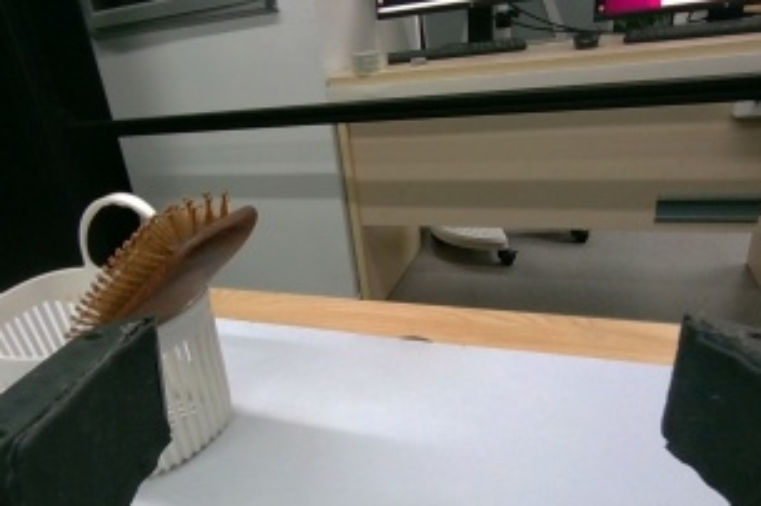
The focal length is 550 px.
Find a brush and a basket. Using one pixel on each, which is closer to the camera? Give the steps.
Brush: at (163, 264), depth ~ 26.8 cm
Basket: at (13, 331), depth ~ 38.0 cm
Depths: 26.8 < 38.0
Closer to the camera: brush
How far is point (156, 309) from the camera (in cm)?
28.9
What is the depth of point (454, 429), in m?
0.348
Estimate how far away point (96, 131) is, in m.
1.405
